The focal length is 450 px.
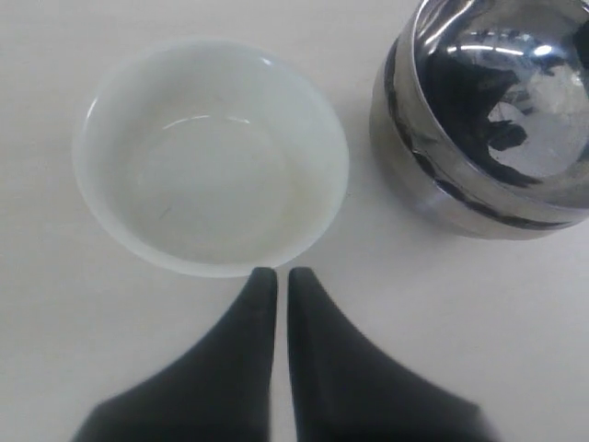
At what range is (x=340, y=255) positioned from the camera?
26.1cm

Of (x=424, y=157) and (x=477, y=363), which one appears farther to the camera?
(x=477, y=363)

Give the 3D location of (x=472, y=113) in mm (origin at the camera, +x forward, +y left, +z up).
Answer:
(258, -102, 49)

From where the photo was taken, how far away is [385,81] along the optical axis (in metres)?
0.235

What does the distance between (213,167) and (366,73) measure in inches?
5.43

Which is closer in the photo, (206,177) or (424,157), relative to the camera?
(424,157)

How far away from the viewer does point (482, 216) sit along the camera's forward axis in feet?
0.724

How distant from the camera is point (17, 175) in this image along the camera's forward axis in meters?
0.245

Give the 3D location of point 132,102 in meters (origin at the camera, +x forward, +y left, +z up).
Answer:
(0.227, 0.079, 0.049)

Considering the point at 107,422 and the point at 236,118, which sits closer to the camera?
the point at 107,422

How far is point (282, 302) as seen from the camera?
11.5cm

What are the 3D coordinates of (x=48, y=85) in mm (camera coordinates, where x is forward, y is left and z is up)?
(272, 145, 68)

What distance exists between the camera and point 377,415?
0.176ft

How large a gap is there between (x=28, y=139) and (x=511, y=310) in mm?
293

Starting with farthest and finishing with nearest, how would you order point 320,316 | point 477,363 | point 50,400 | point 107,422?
1. point 477,363
2. point 50,400
3. point 320,316
4. point 107,422

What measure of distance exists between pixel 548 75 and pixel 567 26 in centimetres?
2.8

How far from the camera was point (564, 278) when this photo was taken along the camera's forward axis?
286 mm

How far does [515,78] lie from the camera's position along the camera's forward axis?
10.41 inches

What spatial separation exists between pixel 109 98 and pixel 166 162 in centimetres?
4.9

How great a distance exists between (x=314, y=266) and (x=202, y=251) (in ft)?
0.206

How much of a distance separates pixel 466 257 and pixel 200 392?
0.813 ft

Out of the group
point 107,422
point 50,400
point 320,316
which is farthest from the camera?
point 50,400

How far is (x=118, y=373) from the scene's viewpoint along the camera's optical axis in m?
0.214
